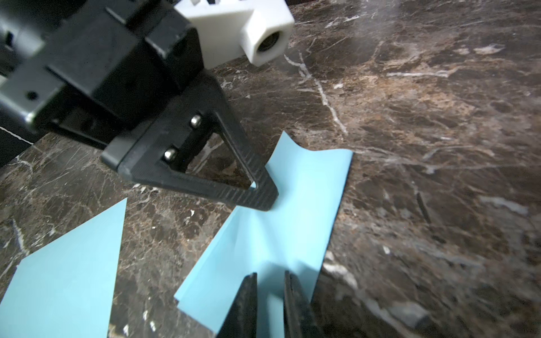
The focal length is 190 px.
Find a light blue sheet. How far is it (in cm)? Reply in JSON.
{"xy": [271, 242], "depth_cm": 11.5}
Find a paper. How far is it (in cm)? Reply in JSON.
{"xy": [57, 300], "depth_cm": 14.5}
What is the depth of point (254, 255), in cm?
11.4
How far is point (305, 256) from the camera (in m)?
0.105
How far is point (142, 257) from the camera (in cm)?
14.2
